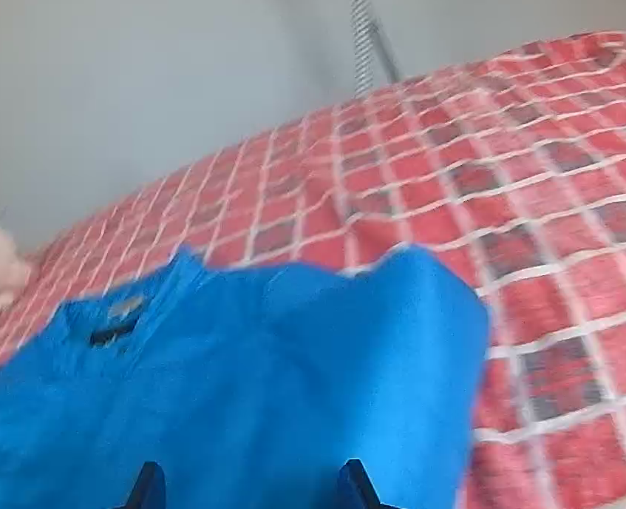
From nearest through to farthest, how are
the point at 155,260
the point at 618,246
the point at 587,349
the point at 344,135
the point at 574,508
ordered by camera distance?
the point at 574,508 → the point at 587,349 → the point at 618,246 → the point at 155,260 → the point at 344,135

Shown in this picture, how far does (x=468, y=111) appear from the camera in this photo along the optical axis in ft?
1.53

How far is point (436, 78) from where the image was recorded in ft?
1.89

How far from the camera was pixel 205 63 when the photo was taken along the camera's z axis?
0.97 meters

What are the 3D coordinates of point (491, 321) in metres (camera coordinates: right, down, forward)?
(0.105, 0.034, 0.249)

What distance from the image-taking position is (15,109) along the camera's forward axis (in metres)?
1.02

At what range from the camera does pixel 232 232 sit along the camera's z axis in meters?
0.45

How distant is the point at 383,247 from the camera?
0.33 metres

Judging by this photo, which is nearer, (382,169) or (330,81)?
(382,169)

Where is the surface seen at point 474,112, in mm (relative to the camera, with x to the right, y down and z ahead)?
(177, -160, 458)

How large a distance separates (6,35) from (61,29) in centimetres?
17.5

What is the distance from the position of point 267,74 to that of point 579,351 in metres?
0.93

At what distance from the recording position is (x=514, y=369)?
219 millimetres

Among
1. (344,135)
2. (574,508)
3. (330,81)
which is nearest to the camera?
(574,508)

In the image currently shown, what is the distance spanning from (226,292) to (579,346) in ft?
0.80

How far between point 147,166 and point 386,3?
72.0 centimetres

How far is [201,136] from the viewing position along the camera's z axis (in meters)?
1.08

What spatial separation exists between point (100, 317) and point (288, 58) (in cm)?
77.0

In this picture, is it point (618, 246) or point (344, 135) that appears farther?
point (344, 135)

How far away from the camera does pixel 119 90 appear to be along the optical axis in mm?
1006

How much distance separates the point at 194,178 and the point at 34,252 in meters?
0.40

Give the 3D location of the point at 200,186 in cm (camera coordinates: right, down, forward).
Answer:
(-14.6, -9.3, 59.0)

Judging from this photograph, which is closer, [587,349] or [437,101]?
[587,349]
